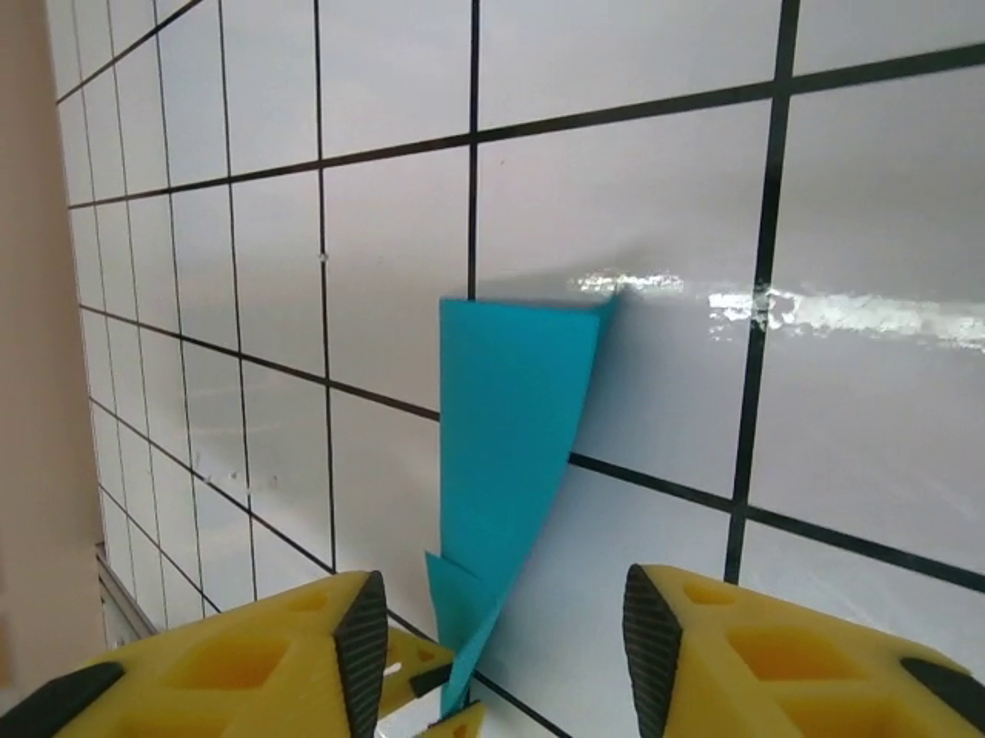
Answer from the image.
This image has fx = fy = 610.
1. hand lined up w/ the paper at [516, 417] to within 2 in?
Yes.
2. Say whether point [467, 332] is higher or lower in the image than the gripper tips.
Higher.
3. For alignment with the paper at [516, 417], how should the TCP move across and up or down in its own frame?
0.2 in right, 1.2 in down.
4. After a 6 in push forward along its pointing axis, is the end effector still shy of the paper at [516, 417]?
No.
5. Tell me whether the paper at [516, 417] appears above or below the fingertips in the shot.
Above.
